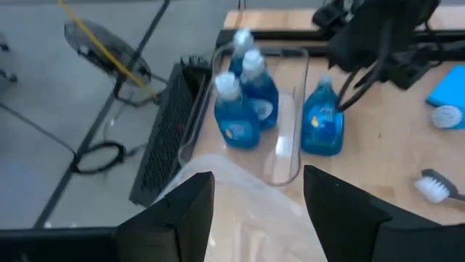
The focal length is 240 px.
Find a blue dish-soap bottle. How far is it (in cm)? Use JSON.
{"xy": [322, 139], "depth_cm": 38.8}
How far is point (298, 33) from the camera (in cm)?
55.2
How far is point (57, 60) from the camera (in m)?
2.210
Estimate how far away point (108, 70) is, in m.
1.535
